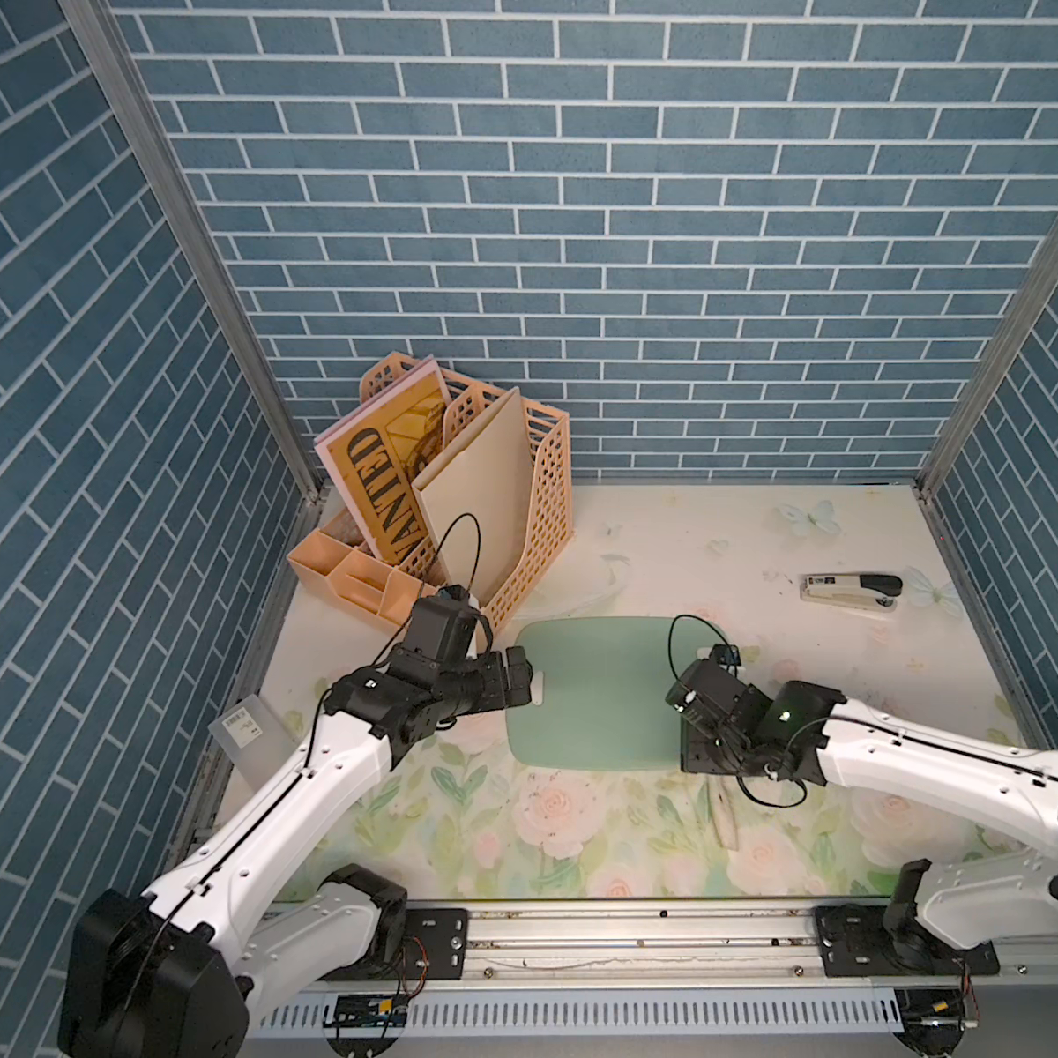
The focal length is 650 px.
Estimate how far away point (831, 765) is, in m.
0.55
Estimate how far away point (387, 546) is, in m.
1.00
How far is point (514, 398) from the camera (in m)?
0.92
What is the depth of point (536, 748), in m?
0.91
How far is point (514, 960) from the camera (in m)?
0.74
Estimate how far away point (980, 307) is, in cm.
100.6
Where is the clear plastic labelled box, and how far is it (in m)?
(240, 734), 0.886 m
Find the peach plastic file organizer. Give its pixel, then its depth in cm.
(394, 367), 104.8 cm
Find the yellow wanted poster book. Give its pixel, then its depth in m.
(374, 452), 0.924 m
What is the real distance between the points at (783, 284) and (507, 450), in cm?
47.9
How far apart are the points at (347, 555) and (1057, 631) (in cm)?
106.0
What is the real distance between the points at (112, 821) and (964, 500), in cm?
135.9
